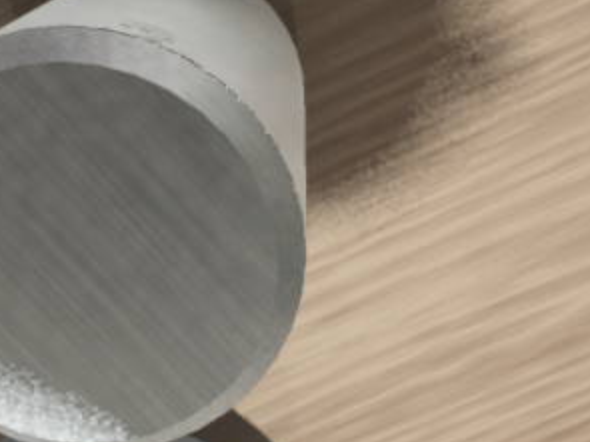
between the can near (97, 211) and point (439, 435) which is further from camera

Point (439, 435)

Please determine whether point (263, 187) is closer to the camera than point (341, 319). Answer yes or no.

Yes

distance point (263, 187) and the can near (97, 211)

2.3 cm

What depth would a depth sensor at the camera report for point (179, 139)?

14.7 cm

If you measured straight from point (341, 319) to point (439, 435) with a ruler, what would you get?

4.4 cm

